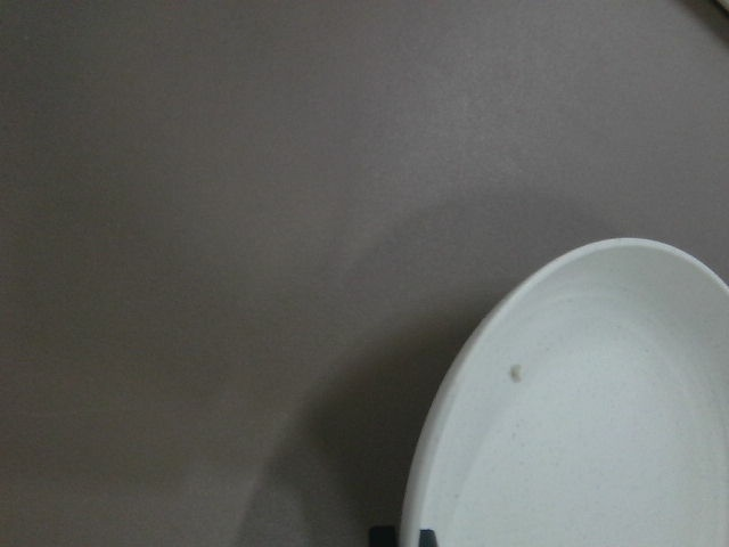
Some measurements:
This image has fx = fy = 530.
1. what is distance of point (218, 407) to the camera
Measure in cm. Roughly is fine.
Depth: 18 centimeters.
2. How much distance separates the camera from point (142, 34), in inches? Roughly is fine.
Looks like 7 inches.
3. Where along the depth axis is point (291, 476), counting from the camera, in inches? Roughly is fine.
Close to 7 inches.
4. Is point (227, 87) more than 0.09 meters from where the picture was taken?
yes
